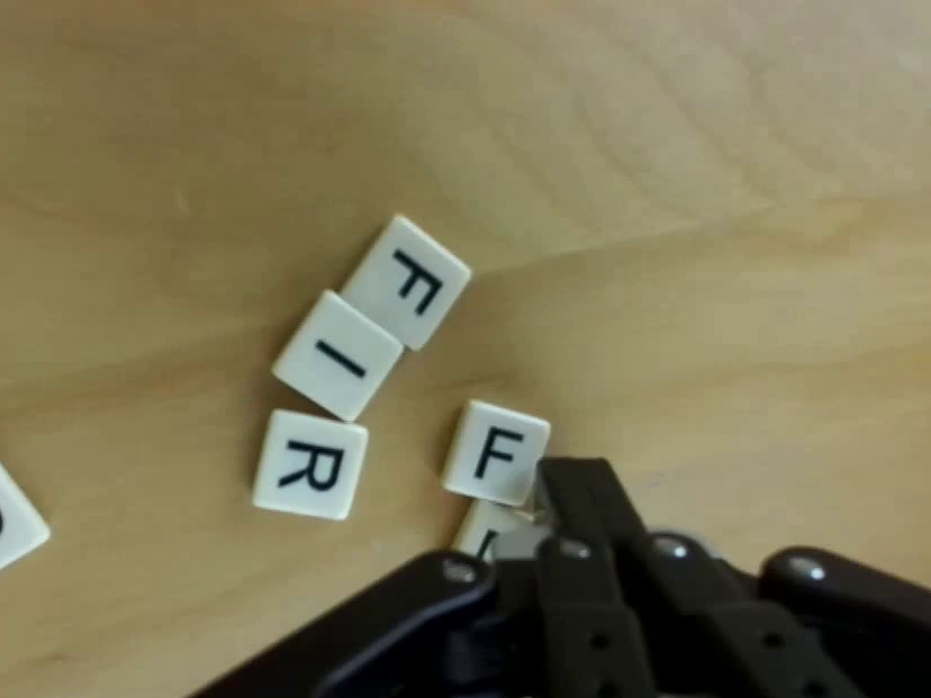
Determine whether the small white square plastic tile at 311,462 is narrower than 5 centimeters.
Yes
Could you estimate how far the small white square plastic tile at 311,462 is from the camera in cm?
15.7 centimeters
